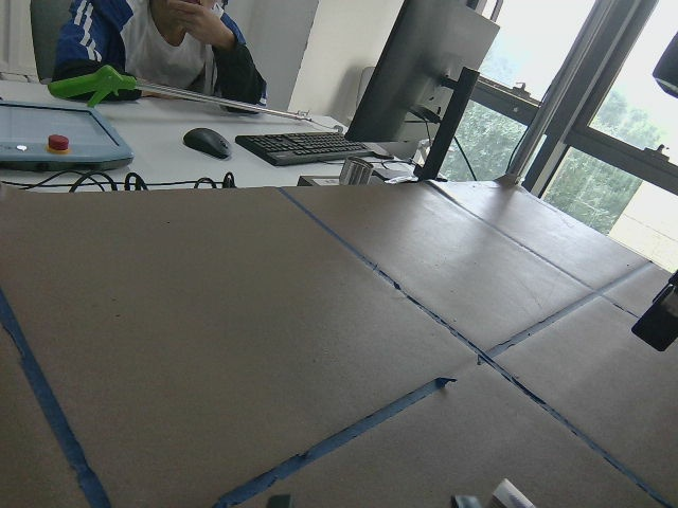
From the viewpoint of this photo, the keyboard at pixel <301, 147> is 125.2 centimetres away.
From the viewpoint of this photo, the person at pixel <159, 41> is 128.3 centimetres away.
From the viewpoint of this photo, the spot at <522, 165> is 127.4 centimetres away.
From the viewpoint of this photo, the spot at <618, 276> is 94.9 centimetres away.
From the viewpoint of this photo, the spot at <427, 44> is 101.4 centimetres away.
